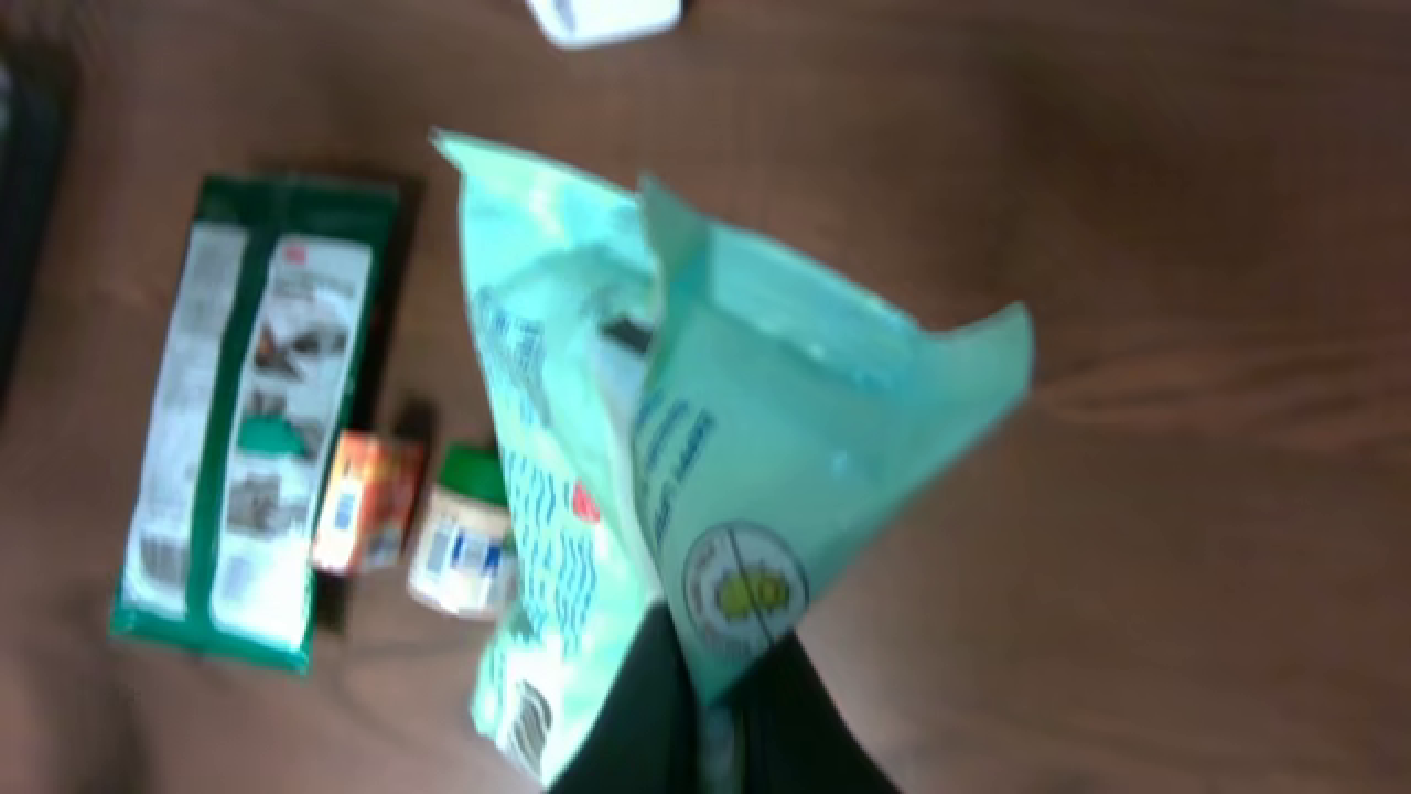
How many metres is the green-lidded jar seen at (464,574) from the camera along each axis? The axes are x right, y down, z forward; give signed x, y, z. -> (-0.121, 0.093, 0.369)
